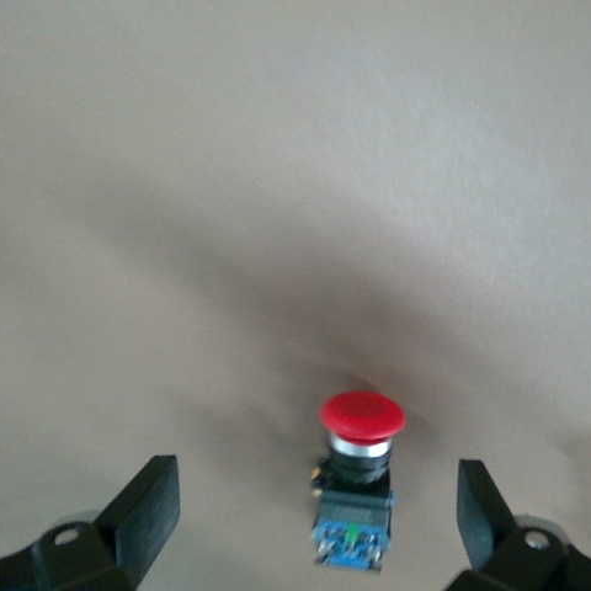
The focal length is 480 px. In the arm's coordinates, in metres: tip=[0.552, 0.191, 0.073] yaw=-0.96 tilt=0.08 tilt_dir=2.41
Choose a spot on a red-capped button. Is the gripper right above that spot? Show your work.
Red-capped button: at (363, 418)
Where the gripper would land: (338, 410)
Offset right in the picture ≈ 0.011 m
Offset up in the picture ≈ -0.003 m
Picture right, in the arm's axes = (cos(yaw), sin(yaw)) = (cos(-0.96), sin(-0.96)) = (0.574, -0.819)
Picture up, in the arm's axes = (-sin(yaw), cos(yaw)) = (0.819, 0.574)
Move = offset right × picture right + offset up × picture up = 0.011 × (0.574, -0.819) + (-0.003) × (0.819, 0.574) = (0.004, -0.011) m
Target = tip + move = (0.552, 0.191) + (0.004, -0.011) = (0.556, 0.180) m
Length of the move = √(0.004² + (-0.011)²) = 0.012 m
Lined up (within 0.02 m)? 0.012 < 0.02, so yes
